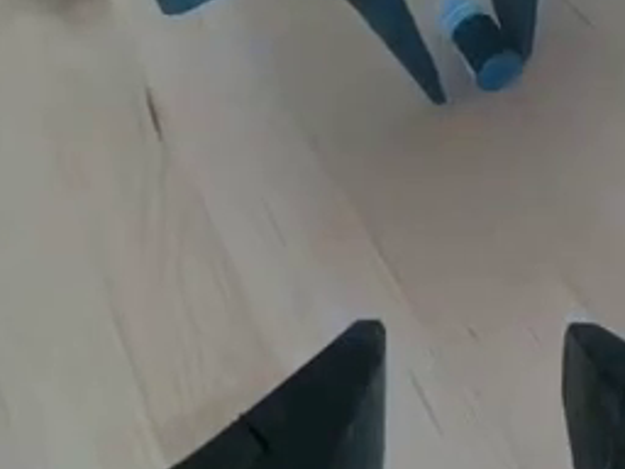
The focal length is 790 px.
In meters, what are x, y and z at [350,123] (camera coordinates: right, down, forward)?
(0.015, -0.043, 0.302)

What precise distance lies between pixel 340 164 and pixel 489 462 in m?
0.121

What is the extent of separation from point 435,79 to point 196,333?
0.414 ft

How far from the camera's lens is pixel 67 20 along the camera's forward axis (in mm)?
371

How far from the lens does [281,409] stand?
7.7 centimetres

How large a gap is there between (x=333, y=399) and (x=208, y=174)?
238mm

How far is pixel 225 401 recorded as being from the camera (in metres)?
0.265

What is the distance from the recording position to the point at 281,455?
0.067m

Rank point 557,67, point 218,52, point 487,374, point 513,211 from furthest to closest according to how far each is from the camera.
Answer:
1. point 218,52
2. point 557,67
3. point 513,211
4. point 487,374

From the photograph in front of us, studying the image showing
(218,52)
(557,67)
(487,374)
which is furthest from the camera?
(218,52)

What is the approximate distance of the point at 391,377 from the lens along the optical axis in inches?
9.93

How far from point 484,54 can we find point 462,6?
30 millimetres

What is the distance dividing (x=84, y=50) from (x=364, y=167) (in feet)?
0.490

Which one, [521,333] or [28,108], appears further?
[28,108]

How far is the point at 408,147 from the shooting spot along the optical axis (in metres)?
0.289

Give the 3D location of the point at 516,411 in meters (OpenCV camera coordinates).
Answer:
(0.063, 0.054, 0.236)

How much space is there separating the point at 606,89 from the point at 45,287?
222mm

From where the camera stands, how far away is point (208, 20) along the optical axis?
347 mm

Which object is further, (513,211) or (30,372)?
(30,372)

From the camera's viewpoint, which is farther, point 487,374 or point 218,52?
point 218,52

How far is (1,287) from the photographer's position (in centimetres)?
31.3

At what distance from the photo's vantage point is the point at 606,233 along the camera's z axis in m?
0.253

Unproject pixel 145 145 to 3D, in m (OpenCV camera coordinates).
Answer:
(-0.066, -0.036, 0.325)
